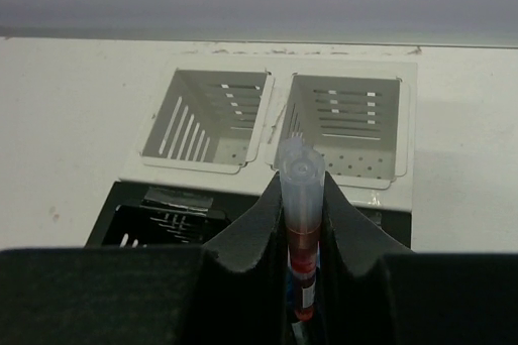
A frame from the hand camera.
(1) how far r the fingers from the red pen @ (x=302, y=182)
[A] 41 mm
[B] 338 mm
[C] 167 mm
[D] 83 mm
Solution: [A] 41 mm
